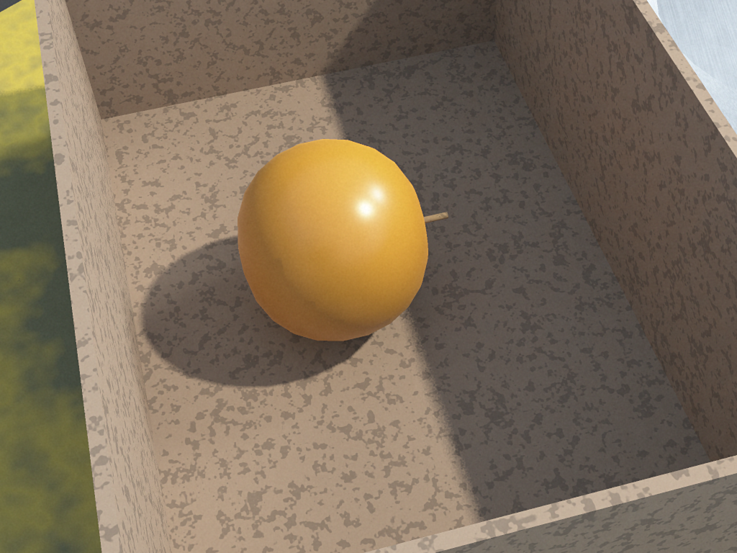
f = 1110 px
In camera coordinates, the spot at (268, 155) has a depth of 498 millimetres.
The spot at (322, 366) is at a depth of 428 millimetres.
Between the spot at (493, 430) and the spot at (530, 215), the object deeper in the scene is the spot at (530, 215).
